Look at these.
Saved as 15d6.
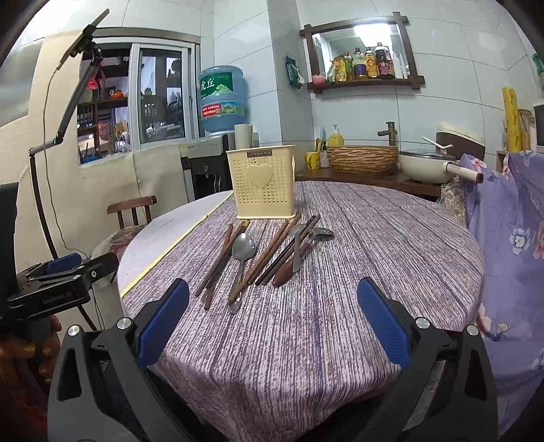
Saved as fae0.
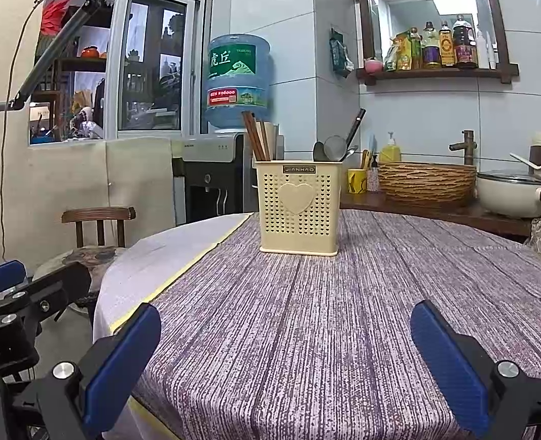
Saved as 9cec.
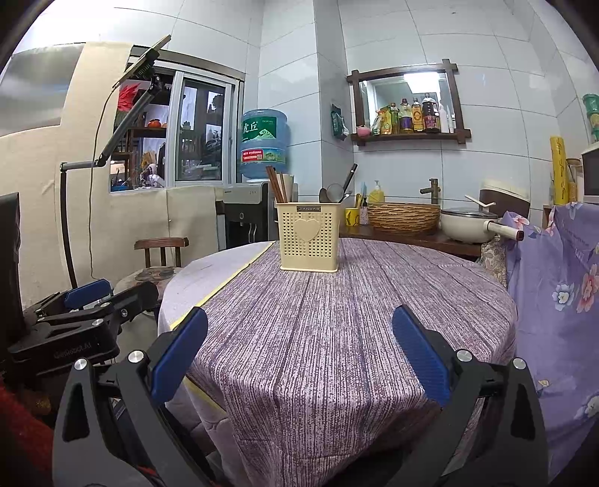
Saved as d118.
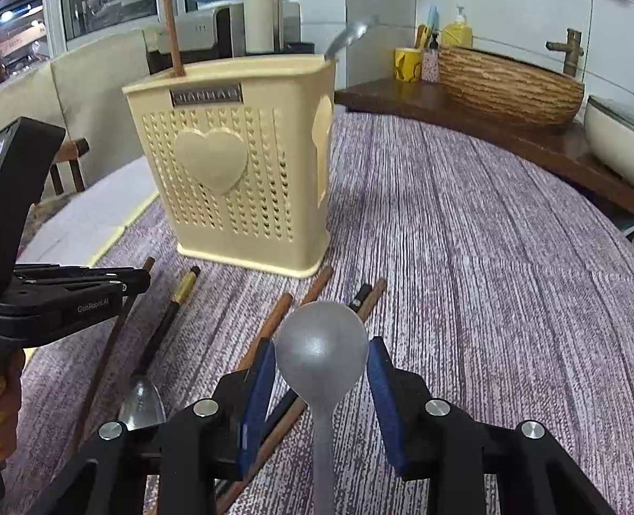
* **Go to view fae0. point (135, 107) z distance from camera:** 1144 millimeters
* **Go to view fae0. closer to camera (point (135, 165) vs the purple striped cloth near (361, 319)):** the purple striped cloth near (361, 319)
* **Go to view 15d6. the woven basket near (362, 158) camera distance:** 823 millimeters
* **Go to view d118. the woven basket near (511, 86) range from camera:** 490 millimeters
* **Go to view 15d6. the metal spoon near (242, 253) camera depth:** 299 millimeters
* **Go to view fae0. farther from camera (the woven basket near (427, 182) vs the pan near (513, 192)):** the woven basket
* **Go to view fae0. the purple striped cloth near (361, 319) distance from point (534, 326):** 197 millimeters
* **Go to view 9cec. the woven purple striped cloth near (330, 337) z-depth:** 263 millimeters
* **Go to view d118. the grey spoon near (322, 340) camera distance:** 115 millimeters
